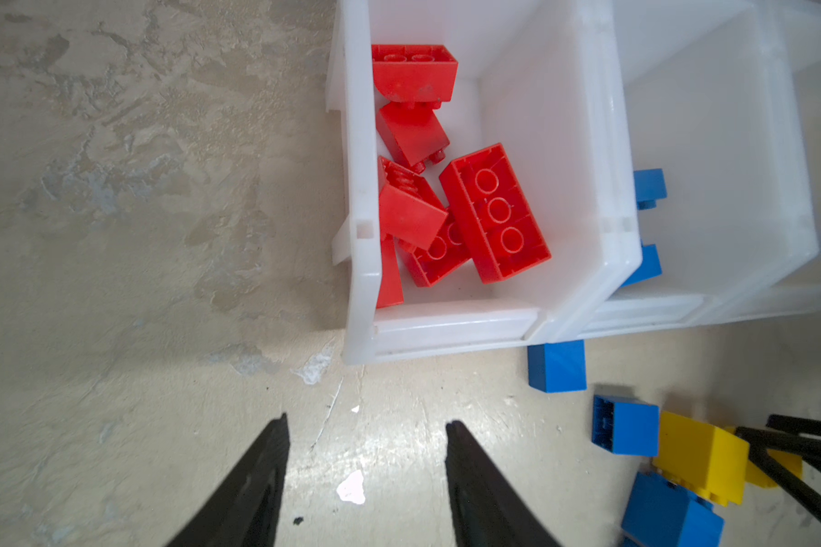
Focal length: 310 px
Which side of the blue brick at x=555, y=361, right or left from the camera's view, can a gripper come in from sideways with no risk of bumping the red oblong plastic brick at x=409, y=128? right
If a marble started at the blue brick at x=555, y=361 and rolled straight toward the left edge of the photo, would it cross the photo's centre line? yes
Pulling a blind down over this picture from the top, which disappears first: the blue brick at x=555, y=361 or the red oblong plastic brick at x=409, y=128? the red oblong plastic brick
